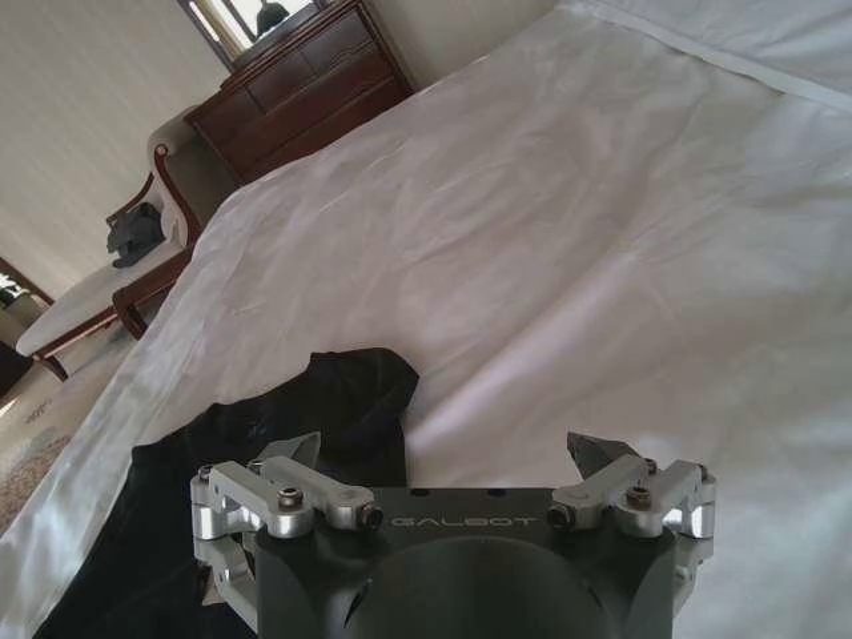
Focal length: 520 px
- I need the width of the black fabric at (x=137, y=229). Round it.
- It measures about 28 cm.
